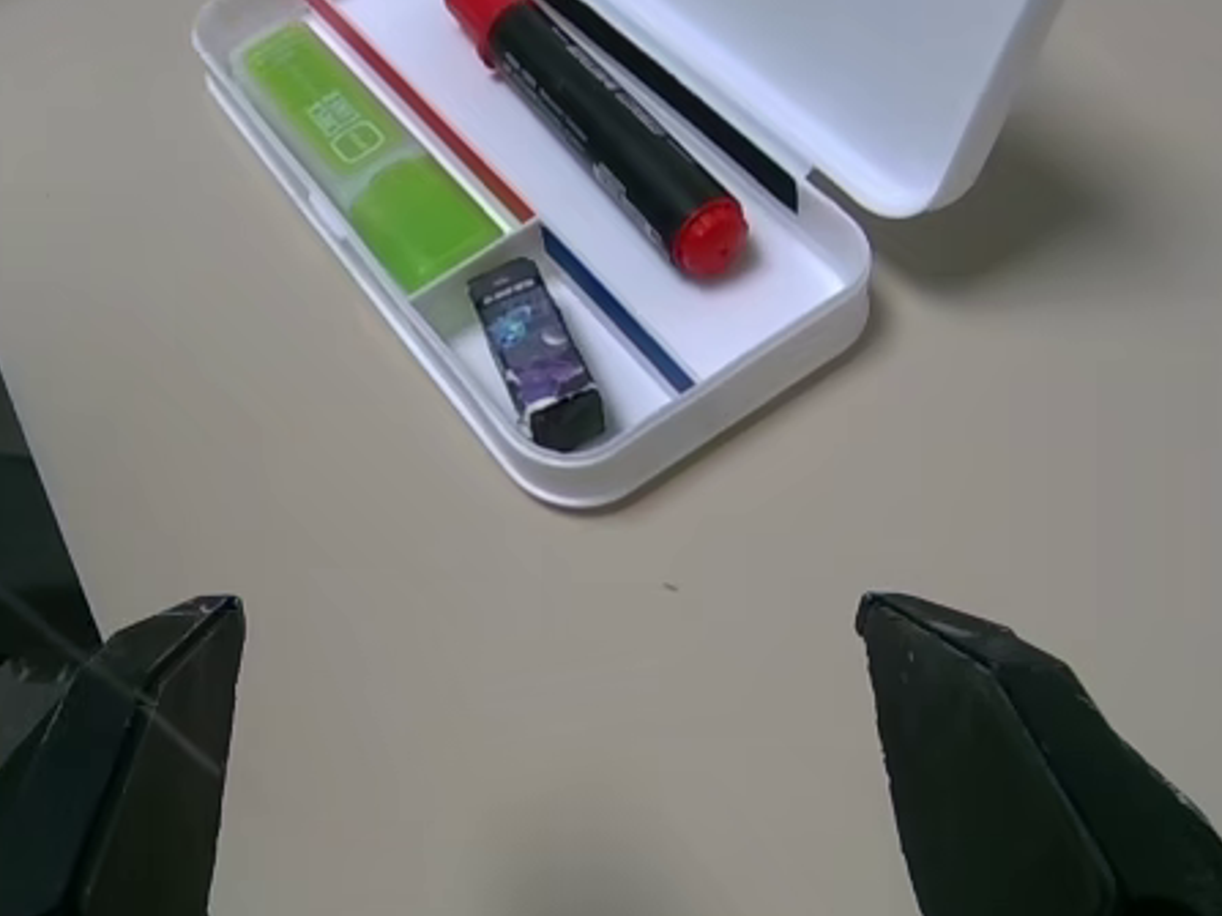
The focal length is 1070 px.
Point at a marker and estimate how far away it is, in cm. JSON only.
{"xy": [643, 170], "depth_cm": 22.8}
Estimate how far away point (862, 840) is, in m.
0.174
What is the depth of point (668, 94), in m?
0.245
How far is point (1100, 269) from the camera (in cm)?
21.2
